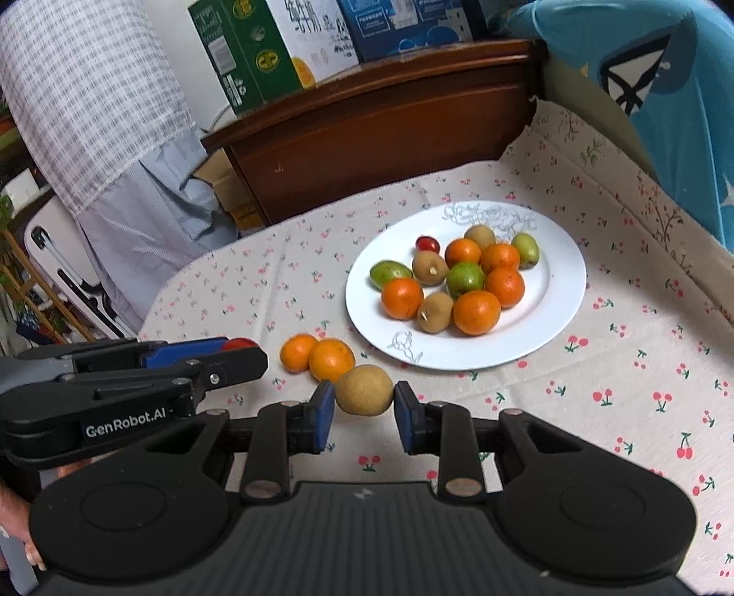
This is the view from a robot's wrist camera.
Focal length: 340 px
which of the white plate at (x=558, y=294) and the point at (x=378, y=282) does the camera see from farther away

The point at (x=378, y=282)

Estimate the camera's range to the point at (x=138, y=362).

17.4 cm

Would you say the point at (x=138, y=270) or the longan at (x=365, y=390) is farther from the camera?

The point at (x=138, y=270)

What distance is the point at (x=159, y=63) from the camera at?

51.3 cm

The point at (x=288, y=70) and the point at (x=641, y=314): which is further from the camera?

The point at (x=288, y=70)

